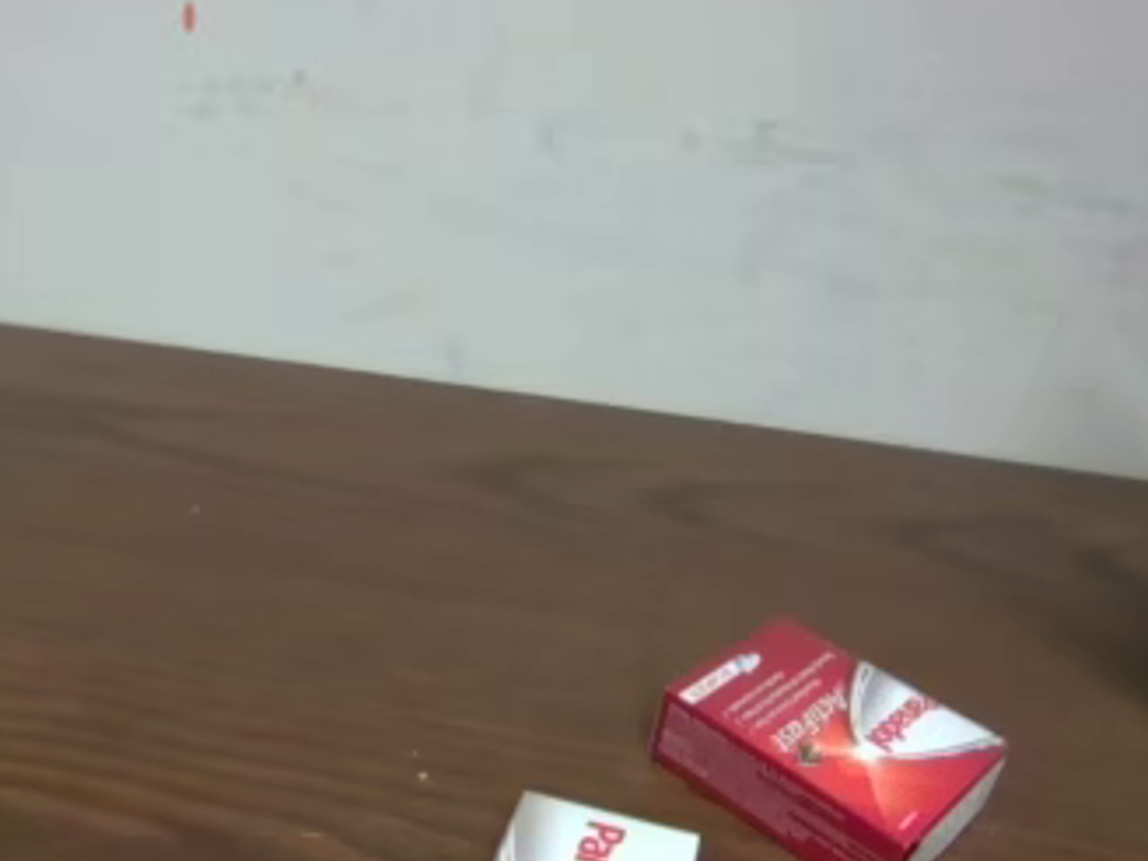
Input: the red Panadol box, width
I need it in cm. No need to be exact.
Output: 9
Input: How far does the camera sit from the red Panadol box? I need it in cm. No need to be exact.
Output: 35
